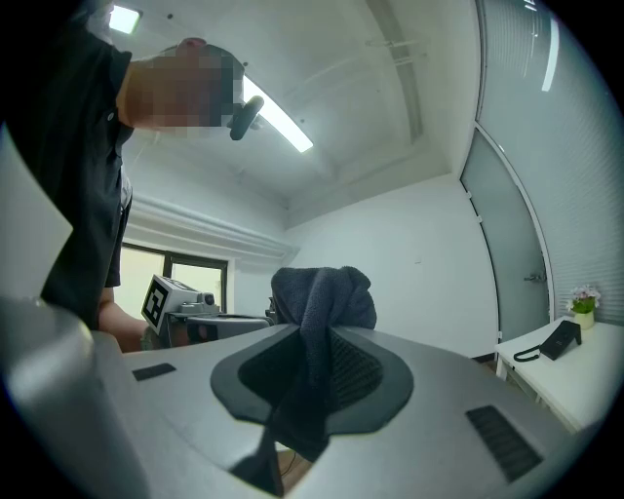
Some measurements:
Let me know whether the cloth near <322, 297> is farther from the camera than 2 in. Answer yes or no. yes
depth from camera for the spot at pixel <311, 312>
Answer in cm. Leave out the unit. 10.0
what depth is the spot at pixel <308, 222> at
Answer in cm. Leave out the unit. 276.2
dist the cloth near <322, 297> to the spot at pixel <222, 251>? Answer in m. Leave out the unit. 2.392
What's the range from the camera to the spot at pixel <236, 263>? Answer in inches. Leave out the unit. 84.4
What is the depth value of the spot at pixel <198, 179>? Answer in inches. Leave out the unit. 69.3
